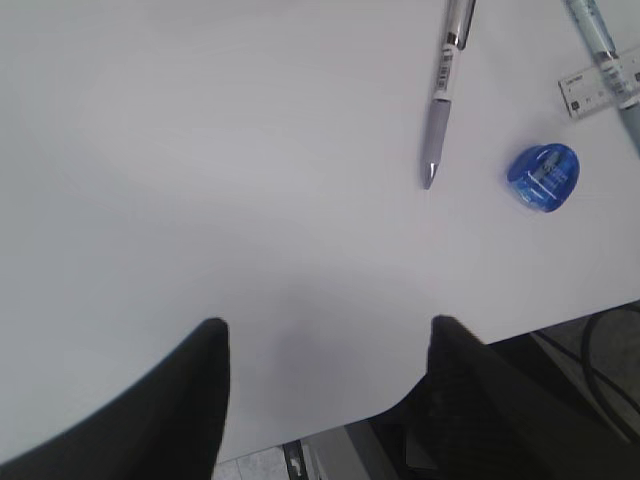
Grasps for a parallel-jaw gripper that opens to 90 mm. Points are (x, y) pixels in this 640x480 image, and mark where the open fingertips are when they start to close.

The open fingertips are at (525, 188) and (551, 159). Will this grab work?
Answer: No

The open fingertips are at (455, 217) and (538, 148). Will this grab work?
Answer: No

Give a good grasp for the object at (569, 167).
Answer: [[540, 227], [541, 127]]

